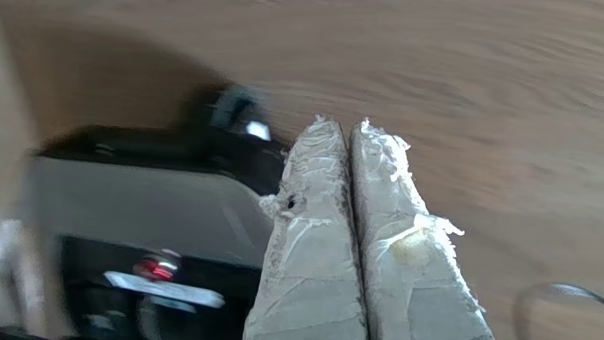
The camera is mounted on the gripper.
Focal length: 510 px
### Using depth, how far is point (558, 322) from point (173, 5)? Report lengths in centimetres.
about 65.7 centimeters

### Point (558, 322) is how far from the camera? Report lengths in centimetres.
about 68.9 centimeters

### how far point (268, 109) from point (485, 259)
Report lengths in centimetres.
about 34.7 centimeters

### In this image, is point (137, 33) over 37 centimeters away from the camera?
yes

### From this vantage point, how far off is point (518, 103)? Report lengths in centimetres.
about 55.8 centimeters

